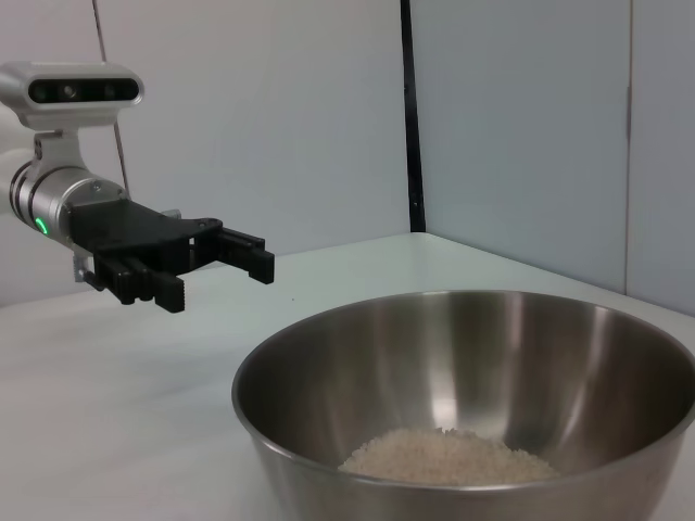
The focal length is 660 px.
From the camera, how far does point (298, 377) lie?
1.247 feet

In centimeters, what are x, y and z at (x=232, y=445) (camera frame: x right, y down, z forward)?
(-8.1, 12.3, 44.1)

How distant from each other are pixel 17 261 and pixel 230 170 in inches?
10.96

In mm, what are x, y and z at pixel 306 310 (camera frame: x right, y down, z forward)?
(-51, 52, 695)

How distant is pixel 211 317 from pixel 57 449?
260 mm

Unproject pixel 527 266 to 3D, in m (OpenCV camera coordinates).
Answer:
(0.206, 0.005, 0.787)

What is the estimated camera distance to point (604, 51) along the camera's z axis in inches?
24.71

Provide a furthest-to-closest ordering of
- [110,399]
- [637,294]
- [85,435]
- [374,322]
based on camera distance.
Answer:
1. [637,294]
2. [110,399]
3. [85,435]
4. [374,322]

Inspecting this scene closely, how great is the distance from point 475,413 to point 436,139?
591 millimetres

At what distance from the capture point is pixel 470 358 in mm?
413

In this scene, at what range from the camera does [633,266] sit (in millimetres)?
648

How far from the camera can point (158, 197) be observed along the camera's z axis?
33.21 inches

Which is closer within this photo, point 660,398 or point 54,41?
point 660,398

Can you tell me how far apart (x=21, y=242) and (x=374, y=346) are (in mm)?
564

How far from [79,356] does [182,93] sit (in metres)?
0.37

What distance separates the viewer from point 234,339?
63.2 centimetres

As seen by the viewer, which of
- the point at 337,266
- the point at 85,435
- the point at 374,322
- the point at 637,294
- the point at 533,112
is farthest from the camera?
the point at 337,266

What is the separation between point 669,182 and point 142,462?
0.49 metres

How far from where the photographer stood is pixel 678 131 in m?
0.57

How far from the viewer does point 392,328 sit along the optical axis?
0.41m

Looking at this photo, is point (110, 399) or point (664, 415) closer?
point (664, 415)

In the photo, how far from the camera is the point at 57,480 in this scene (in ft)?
1.36
